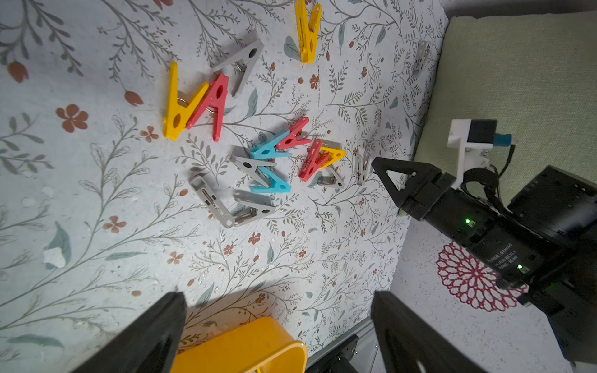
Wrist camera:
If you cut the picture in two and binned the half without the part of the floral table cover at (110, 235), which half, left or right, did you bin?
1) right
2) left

1)

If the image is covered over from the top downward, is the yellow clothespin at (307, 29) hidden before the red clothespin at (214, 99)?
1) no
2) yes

2)

